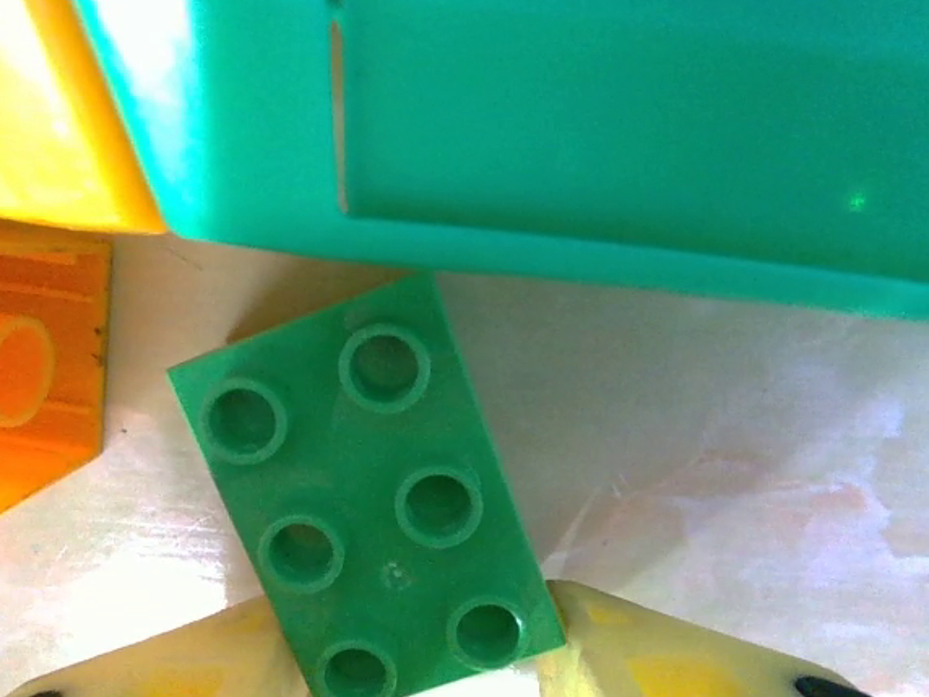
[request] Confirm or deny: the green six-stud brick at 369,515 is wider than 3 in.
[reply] no
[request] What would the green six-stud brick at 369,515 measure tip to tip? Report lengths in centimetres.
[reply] That's around 4.7 cm.
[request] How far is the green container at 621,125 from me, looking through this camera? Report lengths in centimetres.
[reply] It's about 4.3 cm away.
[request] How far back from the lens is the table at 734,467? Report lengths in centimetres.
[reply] Maybe 9.0 cm.
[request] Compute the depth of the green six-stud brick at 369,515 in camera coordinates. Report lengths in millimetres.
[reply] I'd estimate 73 mm.
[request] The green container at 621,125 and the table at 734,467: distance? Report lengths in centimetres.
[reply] Roughly 6.4 cm.
